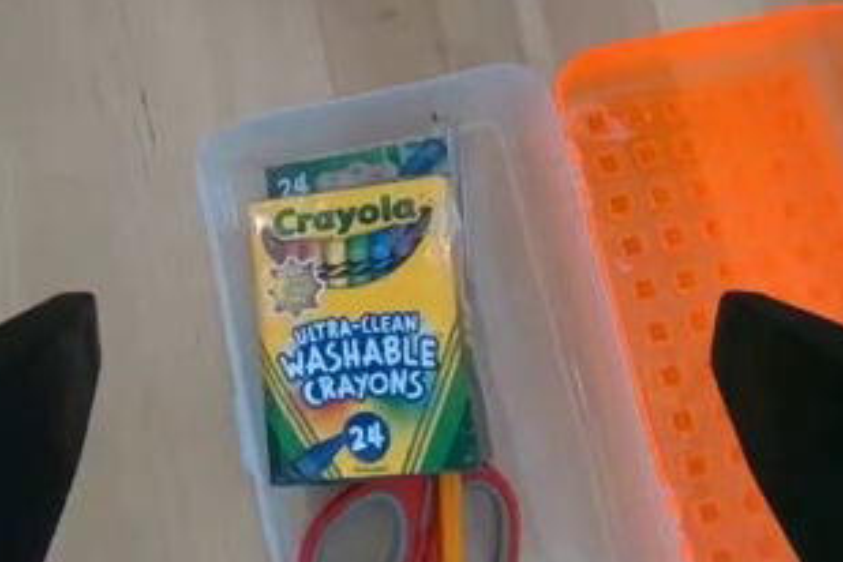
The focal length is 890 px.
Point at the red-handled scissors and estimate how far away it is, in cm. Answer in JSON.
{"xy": [396, 497], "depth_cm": 31.4}
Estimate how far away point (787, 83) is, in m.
0.36
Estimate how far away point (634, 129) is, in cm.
35.8
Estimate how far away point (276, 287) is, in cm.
30.7
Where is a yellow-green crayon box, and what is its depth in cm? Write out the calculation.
Location: (366, 361)
Edges: (347, 191), (377, 476)
Size in the image = √((377 − 347)² + (476 − 191)²) = 287 px
True size ≈ 9.5 cm
Distance = focal length × true size ÷ size in the image = 890 × 9.5 ÷ 287 = 29.5 cm
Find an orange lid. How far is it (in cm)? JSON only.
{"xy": [767, 184], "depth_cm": 35.6}
